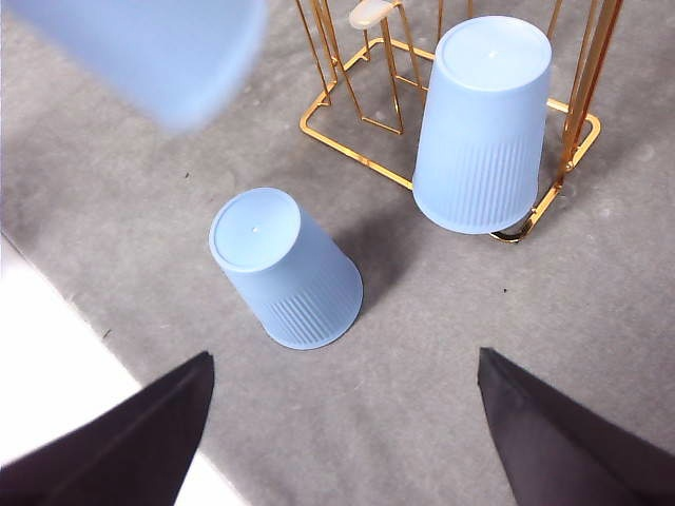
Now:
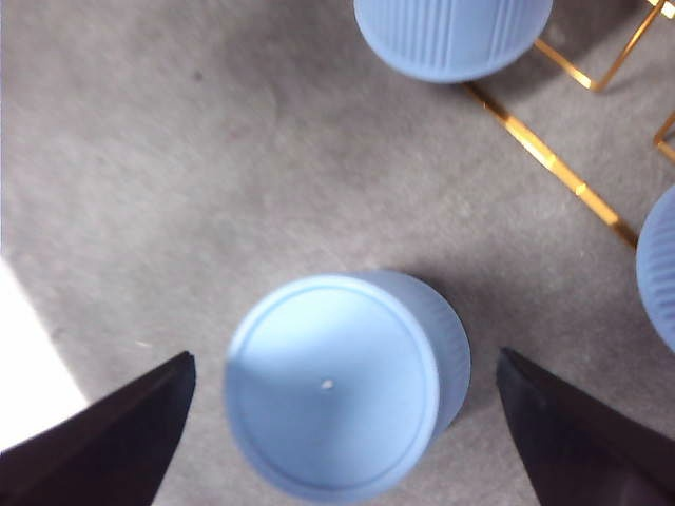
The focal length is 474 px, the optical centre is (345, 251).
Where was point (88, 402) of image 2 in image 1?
[128, 370]
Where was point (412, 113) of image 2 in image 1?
[311, 167]
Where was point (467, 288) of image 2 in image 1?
[354, 245]
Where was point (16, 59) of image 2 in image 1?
[74, 190]
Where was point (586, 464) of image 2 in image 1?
on the gripper
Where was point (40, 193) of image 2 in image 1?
[92, 257]
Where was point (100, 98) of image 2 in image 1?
[129, 199]
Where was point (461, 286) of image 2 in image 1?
[350, 244]
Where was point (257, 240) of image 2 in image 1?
hidden
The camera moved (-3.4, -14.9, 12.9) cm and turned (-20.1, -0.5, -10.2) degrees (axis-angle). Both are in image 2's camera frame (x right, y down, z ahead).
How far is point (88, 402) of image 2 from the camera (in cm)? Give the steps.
Same point in image 1: (128, 370)
Lens distortion: small
Without the rotation = (128, 370) rotated by (20.1, 0.5, 10.2) degrees = (133, 163)
Parallax in y = 163 − 402 = -239 px
Pixels from centre = 163 − 251 = -88 px
Depth = (focal length × move down − pixels from centre × move ahead) ÷ parallax = (474 × (-14.9) − (-88) × 12.9) ÷ (-239) = (-7062.6 − (-1135.2)) ÷ (-239) = -5927.4 ÷ (-239) = 24.8 cm
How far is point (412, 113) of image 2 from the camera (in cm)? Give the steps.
Same point in image 1: (311, 167)
Lens distortion: small
Without the rotation = (311, 167) rotated by (20.1, 0.5, 10.2) degrees = (345, -29)
Parallax in y = -29 − 113 = -142 px
Pixels from centre = -29 − 251 = -280 px
Depth = (focal length × move down − pixels from centre × move ahead) ÷ parallax = (474 × (-14.9) − (-280) × 12.9) ÷ (-142) = (-7062.6 − (-3612)) ÷ (-142) = -3450.6 ÷ (-142) = 24.3 cm
